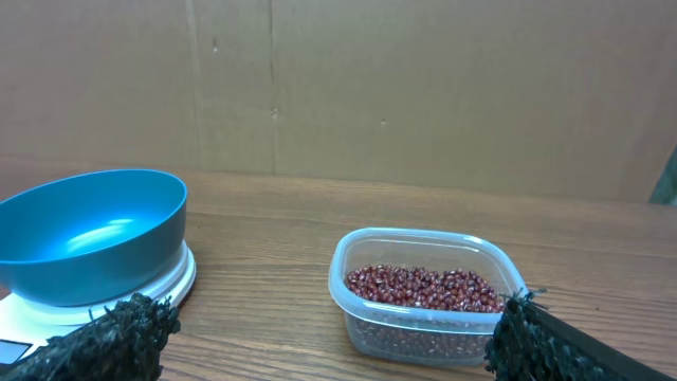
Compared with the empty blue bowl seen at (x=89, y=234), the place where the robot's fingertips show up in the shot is lower.
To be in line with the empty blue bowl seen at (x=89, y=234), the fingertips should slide 27.0 cm left.
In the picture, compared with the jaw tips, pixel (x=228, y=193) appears higher.
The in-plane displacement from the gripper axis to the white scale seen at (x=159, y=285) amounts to 16.1 cm left and 13.7 cm down.
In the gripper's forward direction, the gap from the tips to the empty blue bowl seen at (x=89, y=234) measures 24.3 cm.
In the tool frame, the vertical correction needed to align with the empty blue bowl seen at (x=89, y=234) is 12.8 cm down.
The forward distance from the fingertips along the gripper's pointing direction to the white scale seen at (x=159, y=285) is 17.3 cm.
